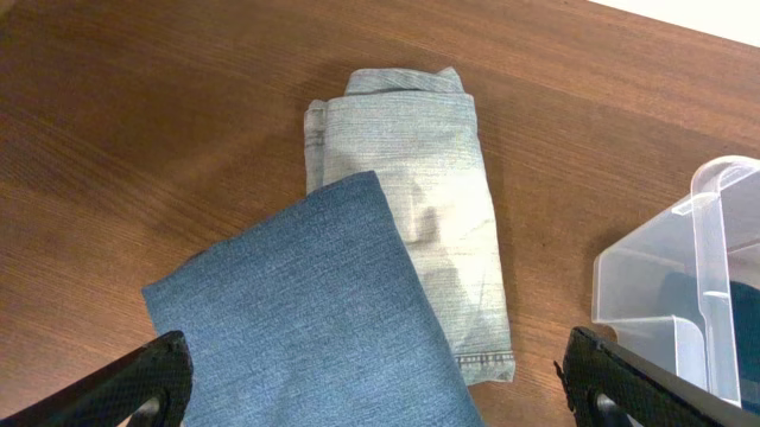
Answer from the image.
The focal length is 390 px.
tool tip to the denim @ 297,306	14.5 cm
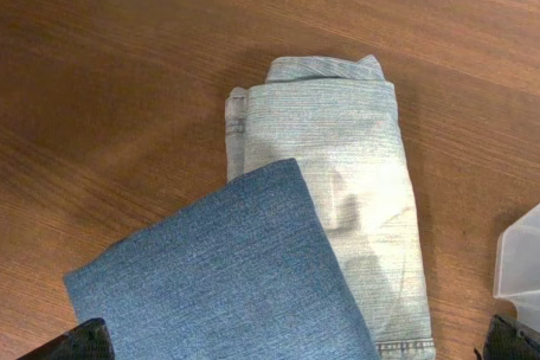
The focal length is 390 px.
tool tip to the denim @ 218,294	14.5 cm
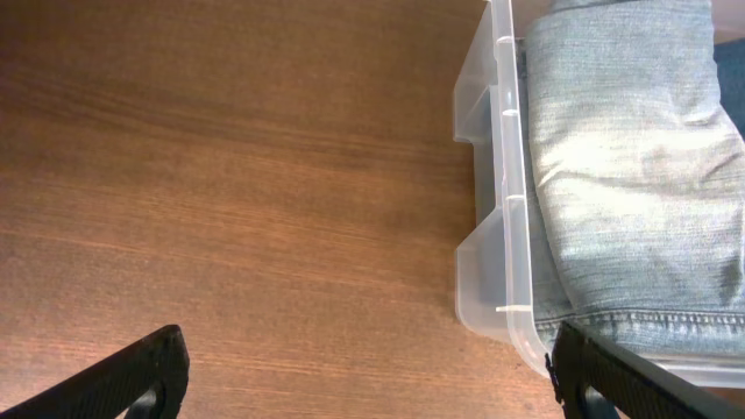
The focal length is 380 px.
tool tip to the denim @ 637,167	23.4 cm
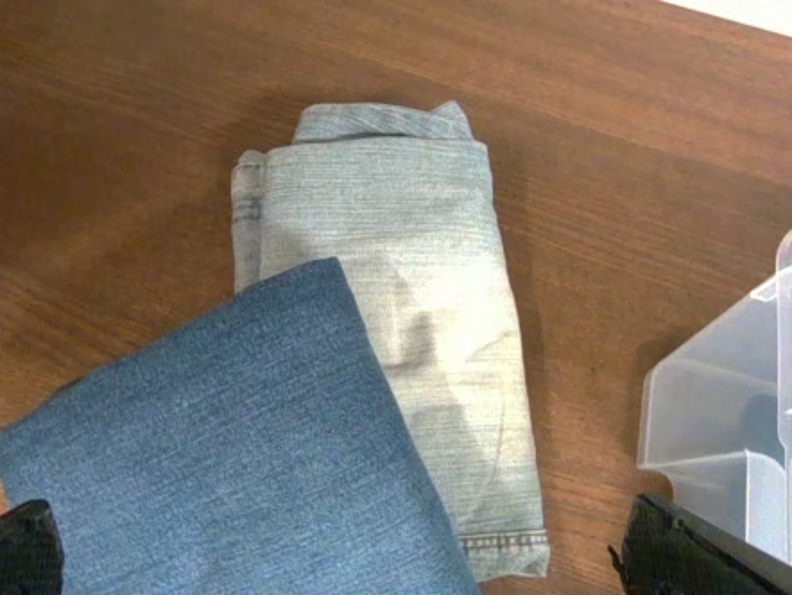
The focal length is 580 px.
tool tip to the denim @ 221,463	14.5 cm
